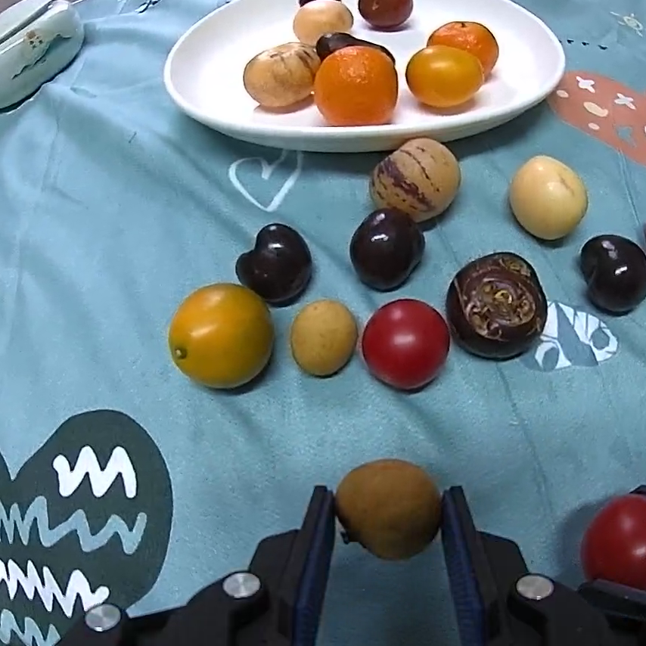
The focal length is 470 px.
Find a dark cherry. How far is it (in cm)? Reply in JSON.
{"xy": [278, 267], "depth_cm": 17.6}
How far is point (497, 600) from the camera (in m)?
0.076
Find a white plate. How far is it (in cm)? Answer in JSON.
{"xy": [203, 72], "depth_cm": 23.9}
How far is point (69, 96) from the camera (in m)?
0.257
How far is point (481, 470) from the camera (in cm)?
16.2
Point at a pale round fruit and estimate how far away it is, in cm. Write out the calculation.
Position in the image: (324, 324)
Edge pixels: (297, 363), (349, 311)
Span in the image = sqrt((349 - 297)^2 + (363 - 311)^2) = 74 px
True span: about 2.7 cm
Distance = focal length * true span / span in the image = 470 * 2.7 / 74 = 17.1 cm
